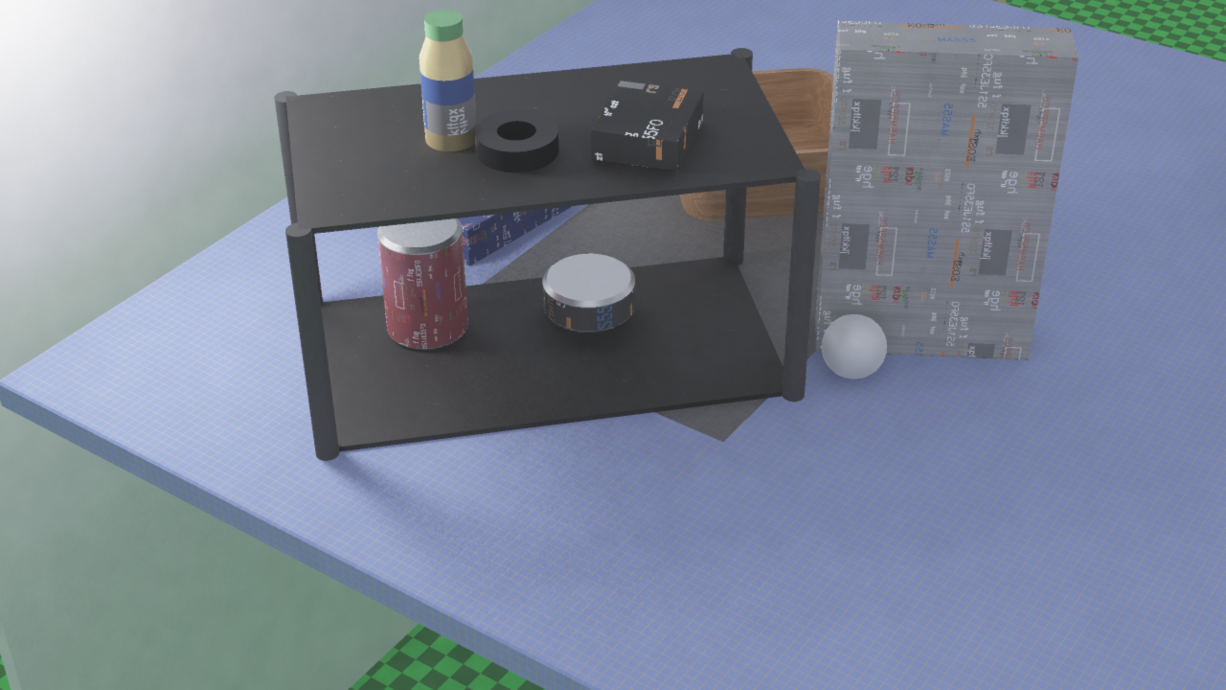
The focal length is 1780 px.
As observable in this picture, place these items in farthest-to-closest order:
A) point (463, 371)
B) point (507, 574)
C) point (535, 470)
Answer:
point (463, 371)
point (535, 470)
point (507, 574)

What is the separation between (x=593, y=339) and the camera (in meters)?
1.611

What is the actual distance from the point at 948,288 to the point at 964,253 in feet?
0.126

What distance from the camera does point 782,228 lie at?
5.799ft

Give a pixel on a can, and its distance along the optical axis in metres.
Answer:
[423,283], 1.552 metres

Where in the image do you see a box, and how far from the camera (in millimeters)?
(943, 182), 1489 millimeters

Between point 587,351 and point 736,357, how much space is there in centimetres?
13.3

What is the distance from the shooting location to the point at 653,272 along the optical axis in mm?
1697

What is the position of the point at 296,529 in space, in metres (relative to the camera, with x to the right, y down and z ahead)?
(-0.252, 0.147, 1.417)

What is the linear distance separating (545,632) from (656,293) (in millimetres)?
441

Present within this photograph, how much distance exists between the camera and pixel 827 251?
5.051 feet

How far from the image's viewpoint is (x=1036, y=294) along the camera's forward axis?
60.94 inches

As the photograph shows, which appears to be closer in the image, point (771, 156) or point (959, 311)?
point (771, 156)

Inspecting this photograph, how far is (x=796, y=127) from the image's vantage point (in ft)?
6.307

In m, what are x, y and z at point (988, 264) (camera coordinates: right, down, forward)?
(0.323, -0.070, 1.533)

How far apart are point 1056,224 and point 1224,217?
17.0 centimetres

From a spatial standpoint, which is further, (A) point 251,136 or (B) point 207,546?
(B) point 207,546

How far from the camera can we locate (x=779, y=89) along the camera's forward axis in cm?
189.3

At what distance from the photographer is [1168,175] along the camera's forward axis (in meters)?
1.845
